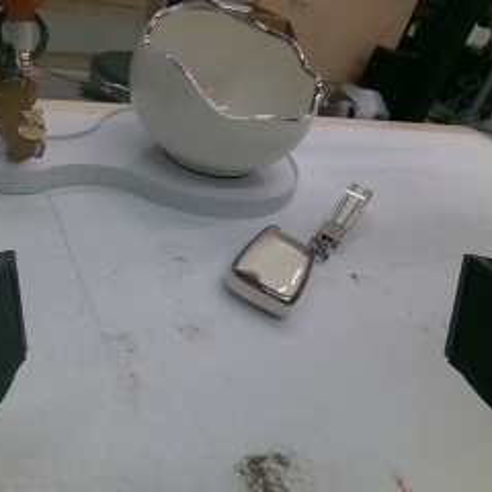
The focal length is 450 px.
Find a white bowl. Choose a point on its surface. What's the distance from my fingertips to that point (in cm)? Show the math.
Where the fingertips would meet: pixel (229, 275), depth ≈ 11.4 cm
White bowl: pixel (224, 83), depth ≈ 36.5 cm
Forward = object depth - fingertip depth = 36.5 - 11.4 = 25.1 cm
Right of the fingertips ≈ 1.8 cm
Down from the fingertips ≈ -14.1 cm
Straight-line distance = √(forward² + right² + down²) = √(25.1² + 1.8² + (-14.1)²) = 28.8 cm
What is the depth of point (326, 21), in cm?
303.3
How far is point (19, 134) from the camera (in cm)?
26.6
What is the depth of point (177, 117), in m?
0.281
